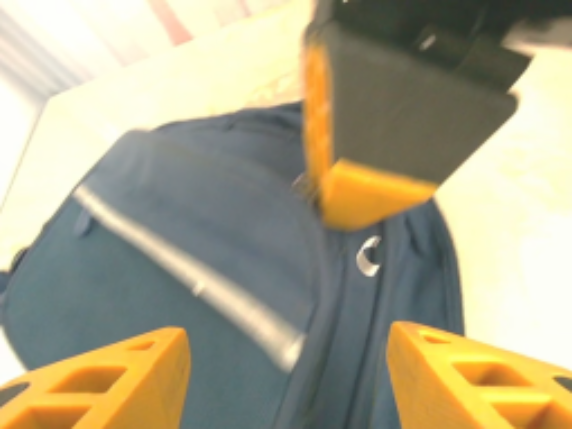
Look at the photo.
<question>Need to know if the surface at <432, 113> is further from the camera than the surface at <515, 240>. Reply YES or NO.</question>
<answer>NO.</answer>
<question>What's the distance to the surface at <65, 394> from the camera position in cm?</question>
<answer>Looks like 6.1 cm.</answer>
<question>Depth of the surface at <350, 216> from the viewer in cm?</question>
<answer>Depth: 13.3 cm.</answer>
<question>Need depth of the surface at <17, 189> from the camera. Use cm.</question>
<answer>Approximately 48.0 cm.</answer>
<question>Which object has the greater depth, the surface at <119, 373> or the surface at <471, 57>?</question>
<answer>The surface at <471, 57>, by depth.</answer>
